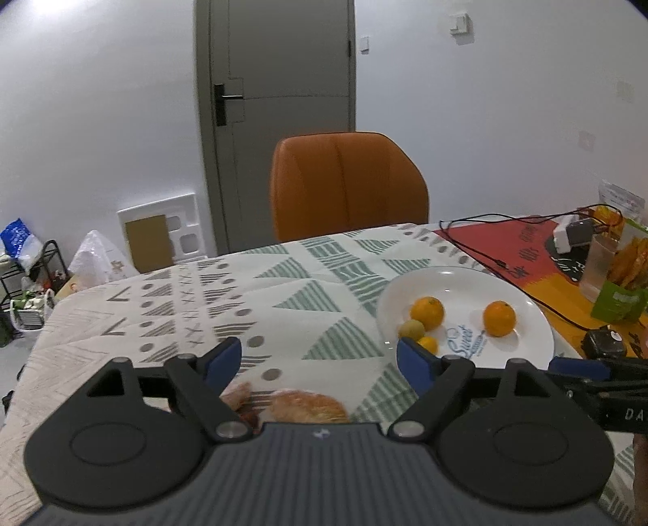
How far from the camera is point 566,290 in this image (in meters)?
0.38

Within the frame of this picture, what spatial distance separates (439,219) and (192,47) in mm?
1477

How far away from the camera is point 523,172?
752mm

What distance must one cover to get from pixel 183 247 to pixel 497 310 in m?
1.61

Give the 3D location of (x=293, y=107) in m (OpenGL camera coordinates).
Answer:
(-0.150, 0.888, -1.474)

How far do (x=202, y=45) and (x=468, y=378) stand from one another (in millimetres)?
1698

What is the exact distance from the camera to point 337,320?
33.9 centimetres

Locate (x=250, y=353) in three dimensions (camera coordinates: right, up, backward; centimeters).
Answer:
(-7.2, -8.6, -29.7)

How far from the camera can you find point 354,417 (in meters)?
0.23

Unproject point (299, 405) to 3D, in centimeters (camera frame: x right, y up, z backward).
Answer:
(-1.8, -11.2, -23.1)

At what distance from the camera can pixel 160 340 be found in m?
0.31

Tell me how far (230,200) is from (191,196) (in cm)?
22.1

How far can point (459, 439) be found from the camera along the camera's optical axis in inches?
2.07

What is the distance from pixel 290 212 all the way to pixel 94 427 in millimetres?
642

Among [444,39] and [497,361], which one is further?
[444,39]

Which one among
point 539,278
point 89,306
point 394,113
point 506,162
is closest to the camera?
point 89,306

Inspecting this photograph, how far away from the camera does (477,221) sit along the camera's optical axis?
62.9cm

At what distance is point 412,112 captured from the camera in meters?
1.17

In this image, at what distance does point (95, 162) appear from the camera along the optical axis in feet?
3.89

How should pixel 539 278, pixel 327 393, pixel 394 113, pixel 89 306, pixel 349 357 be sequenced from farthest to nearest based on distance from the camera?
1. pixel 394 113
2. pixel 539 278
3. pixel 89 306
4. pixel 349 357
5. pixel 327 393

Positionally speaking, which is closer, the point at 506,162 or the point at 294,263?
the point at 294,263

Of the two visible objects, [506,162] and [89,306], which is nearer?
[89,306]

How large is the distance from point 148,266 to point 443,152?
5.222 ft
